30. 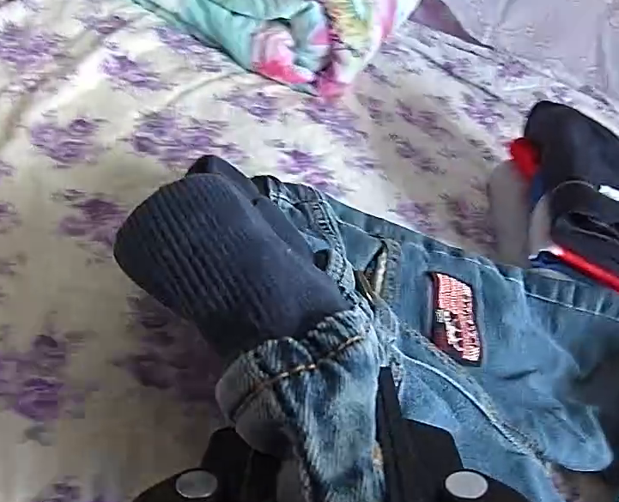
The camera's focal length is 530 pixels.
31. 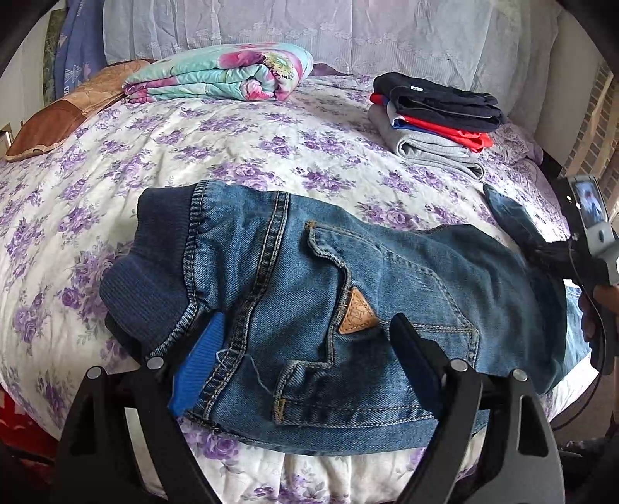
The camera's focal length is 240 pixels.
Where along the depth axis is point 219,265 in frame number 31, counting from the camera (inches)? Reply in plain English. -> The image puts point 219,265 in frame number 31 at a depth of 4.1 inches.
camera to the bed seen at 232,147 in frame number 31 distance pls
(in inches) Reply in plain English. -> The range from the camera to the bed seen at 232,147 in frame number 31 is 10.0 inches.
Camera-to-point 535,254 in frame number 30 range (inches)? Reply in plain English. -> The distance between the lens and point 535,254 in frame number 30 is 15.0 inches.
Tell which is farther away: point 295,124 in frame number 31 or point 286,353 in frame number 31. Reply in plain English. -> Given point 295,124 in frame number 31 and point 286,353 in frame number 31, the farther one from the lens is point 295,124 in frame number 31.
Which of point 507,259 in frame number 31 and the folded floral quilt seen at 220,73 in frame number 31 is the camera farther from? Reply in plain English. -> Of point 507,259 in frame number 31 and the folded floral quilt seen at 220,73 in frame number 31, the camera is farther from the folded floral quilt seen at 220,73 in frame number 31.
